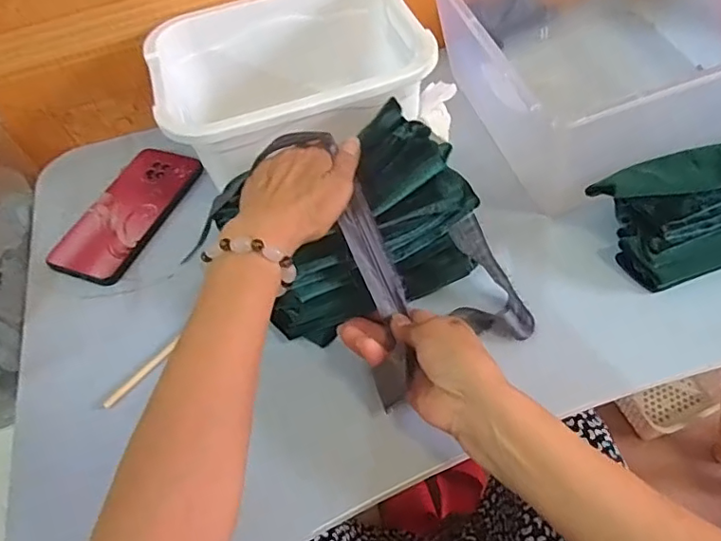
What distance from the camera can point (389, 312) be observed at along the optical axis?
1.437 feet

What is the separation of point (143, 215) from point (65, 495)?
0.25 metres

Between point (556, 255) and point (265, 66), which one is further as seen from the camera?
point (265, 66)

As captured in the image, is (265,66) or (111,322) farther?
(265,66)

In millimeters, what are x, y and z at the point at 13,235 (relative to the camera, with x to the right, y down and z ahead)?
(-348, -36, 574)

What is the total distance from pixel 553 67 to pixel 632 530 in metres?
0.51

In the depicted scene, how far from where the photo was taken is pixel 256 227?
1.180 ft

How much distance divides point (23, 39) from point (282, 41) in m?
0.24

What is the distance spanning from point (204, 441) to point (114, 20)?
17.35 inches

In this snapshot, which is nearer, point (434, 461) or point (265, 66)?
point (434, 461)

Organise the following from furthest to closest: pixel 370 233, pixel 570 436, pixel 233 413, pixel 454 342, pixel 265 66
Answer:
1. pixel 265 66
2. pixel 370 233
3. pixel 454 342
4. pixel 570 436
5. pixel 233 413

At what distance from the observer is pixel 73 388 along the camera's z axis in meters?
0.45

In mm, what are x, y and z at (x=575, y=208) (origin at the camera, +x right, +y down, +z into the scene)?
(200, -58, 488)

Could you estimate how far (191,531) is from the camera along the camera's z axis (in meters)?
0.26

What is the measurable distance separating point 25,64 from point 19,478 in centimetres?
37.8

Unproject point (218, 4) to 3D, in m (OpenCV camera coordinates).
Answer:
(-0.140, -0.266, 0.546)

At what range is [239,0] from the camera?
0.55 meters

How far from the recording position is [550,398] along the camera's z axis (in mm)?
428

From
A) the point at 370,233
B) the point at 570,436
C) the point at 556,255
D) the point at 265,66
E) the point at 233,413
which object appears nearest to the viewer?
the point at 233,413

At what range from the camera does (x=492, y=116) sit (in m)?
0.57

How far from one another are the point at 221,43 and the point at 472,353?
1.360 ft

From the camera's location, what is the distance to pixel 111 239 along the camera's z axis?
53.2 centimetres

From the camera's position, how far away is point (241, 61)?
0.58 meters
